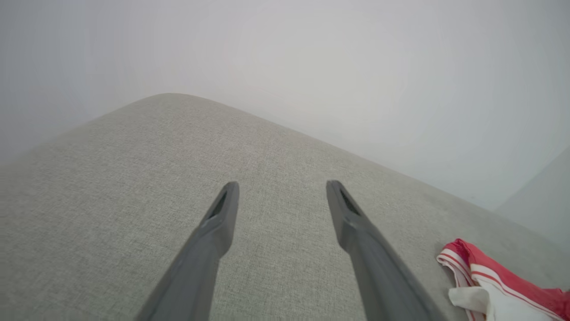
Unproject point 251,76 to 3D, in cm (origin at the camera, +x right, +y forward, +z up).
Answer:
(-8.6, 56.4, 19.7)

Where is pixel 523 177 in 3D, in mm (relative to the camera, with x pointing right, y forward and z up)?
(723, 630, -75)

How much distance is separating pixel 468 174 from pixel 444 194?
0.301 m

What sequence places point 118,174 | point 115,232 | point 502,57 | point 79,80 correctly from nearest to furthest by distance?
1. point 115,232
2. point 118,174
3. point 502,57
4. point 79,80

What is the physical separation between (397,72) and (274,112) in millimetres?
322

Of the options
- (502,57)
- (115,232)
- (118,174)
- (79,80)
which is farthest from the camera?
(79,80)

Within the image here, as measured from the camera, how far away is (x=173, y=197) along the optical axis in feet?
0.734

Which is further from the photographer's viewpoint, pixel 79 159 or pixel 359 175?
pixel 359 175

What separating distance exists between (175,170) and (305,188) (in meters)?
0.165

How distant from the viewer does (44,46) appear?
0.542 metres

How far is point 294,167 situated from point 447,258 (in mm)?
223

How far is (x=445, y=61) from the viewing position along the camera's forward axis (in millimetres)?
501

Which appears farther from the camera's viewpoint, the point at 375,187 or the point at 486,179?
the point at 486,179

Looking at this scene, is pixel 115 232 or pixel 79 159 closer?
pixel 115 232

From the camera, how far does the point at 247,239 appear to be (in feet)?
0.690

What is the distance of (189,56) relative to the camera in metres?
0.554

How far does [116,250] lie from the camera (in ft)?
0.552

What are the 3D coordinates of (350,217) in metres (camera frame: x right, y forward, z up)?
(0.023, 0.079, -0.023)

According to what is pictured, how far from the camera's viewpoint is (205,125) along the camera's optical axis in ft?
1.201

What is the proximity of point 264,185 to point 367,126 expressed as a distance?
42.8 cm

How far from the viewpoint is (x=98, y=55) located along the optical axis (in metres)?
0.578

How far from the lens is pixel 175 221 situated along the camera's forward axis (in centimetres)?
20.2

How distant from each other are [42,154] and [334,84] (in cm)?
54.0
